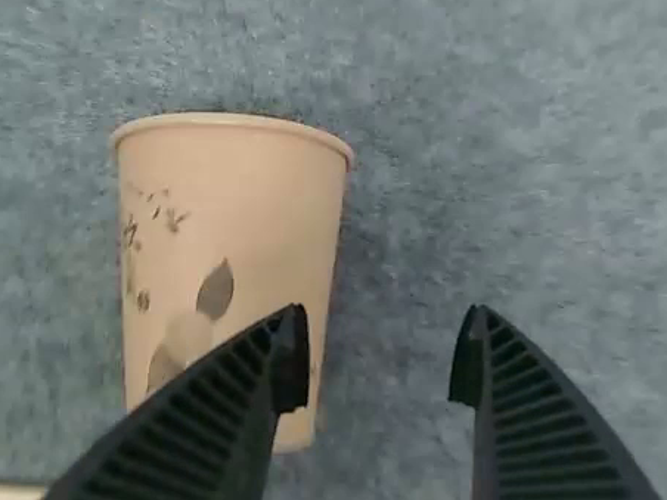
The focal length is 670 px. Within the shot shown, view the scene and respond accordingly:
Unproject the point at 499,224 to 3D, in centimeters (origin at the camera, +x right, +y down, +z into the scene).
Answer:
(6.3, -1.0, 25.3)

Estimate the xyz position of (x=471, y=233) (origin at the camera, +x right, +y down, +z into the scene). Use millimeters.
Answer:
(52, -6, 250)

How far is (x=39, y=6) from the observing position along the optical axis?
0.795 feet

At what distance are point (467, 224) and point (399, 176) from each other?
0.03 meters

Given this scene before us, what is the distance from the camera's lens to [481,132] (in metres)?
0.26

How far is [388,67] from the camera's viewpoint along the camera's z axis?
10.44 inches

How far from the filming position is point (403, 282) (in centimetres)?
23.6

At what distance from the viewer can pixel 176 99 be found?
24.2 centimetres

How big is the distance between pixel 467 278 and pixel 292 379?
131 millimetres

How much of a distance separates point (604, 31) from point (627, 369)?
0.15 m

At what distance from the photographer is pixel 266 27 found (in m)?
0.26

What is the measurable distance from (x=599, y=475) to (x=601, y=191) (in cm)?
19.8

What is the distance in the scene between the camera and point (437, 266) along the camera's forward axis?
0.24 meters

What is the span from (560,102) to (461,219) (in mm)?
72

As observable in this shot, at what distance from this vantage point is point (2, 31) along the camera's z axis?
0.24 metres

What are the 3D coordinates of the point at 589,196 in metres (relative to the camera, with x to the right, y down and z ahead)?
(0.102, -0.021, 0.264)

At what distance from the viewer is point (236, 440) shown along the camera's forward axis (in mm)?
100

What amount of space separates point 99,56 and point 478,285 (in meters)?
0.16
